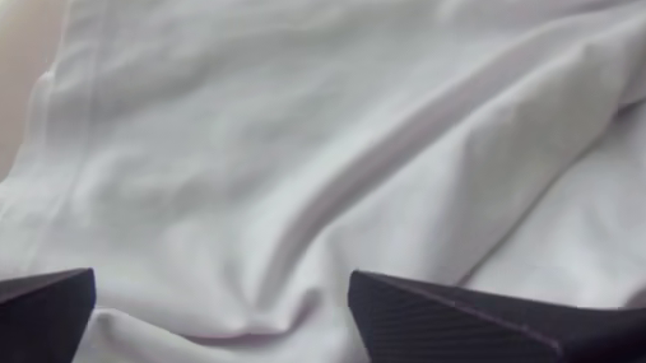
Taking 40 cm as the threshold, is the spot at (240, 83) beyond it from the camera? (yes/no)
No
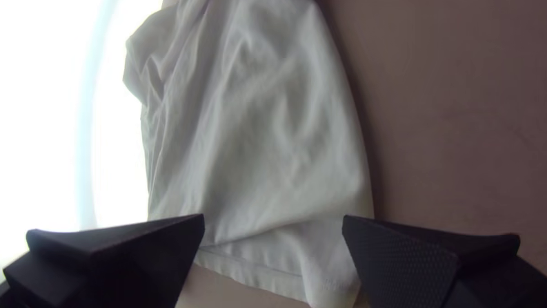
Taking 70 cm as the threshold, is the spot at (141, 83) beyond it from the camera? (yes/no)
No
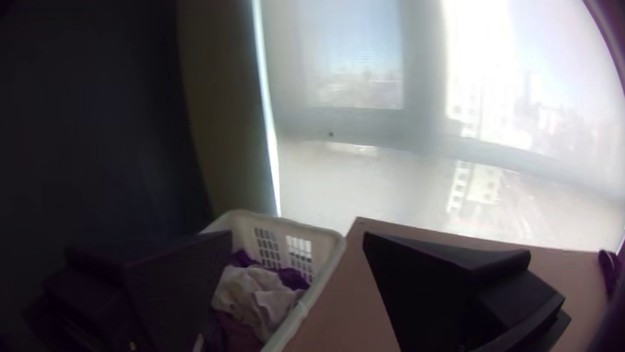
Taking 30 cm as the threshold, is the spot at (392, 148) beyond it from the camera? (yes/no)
Yes
